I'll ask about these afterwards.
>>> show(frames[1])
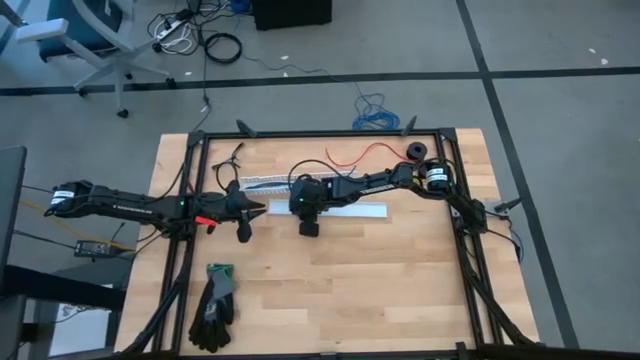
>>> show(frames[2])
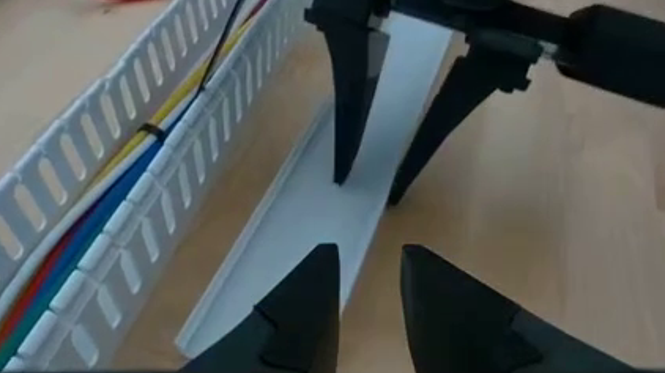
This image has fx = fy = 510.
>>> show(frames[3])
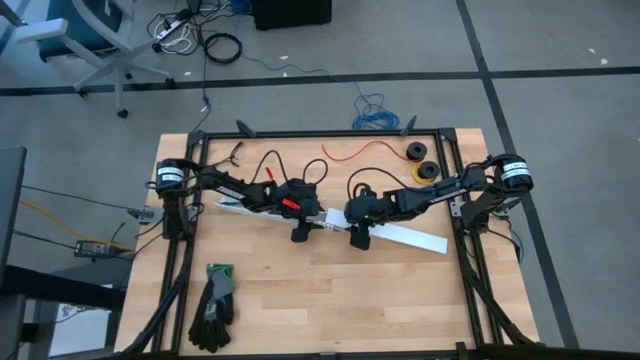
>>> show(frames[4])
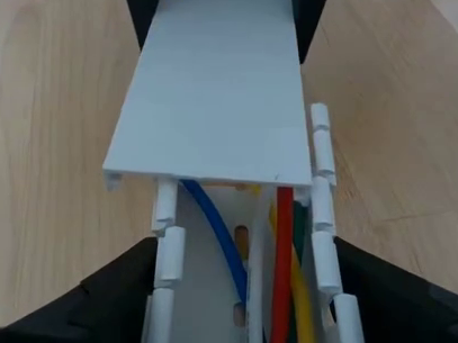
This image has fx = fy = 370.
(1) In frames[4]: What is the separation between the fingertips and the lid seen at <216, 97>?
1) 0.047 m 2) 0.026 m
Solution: 1)
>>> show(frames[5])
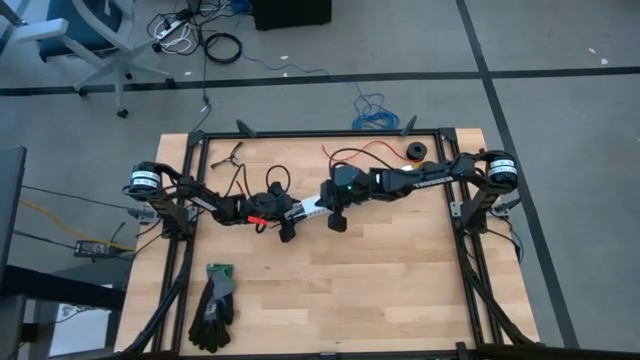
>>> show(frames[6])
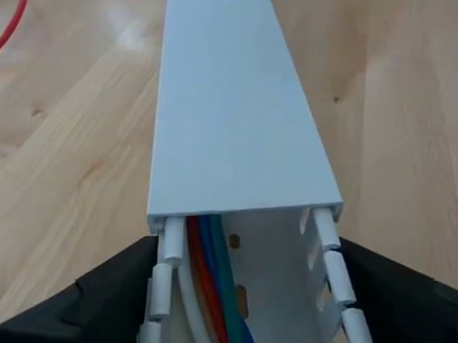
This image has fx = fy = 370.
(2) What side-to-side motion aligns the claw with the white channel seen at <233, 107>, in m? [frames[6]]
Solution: Left: 0.003 m.
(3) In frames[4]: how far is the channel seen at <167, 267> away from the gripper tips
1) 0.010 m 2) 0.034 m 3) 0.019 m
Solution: 2)
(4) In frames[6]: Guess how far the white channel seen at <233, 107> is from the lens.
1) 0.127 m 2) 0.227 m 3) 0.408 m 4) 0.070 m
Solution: 1)
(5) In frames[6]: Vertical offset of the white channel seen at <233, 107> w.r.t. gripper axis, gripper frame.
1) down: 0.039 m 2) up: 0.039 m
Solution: 2)
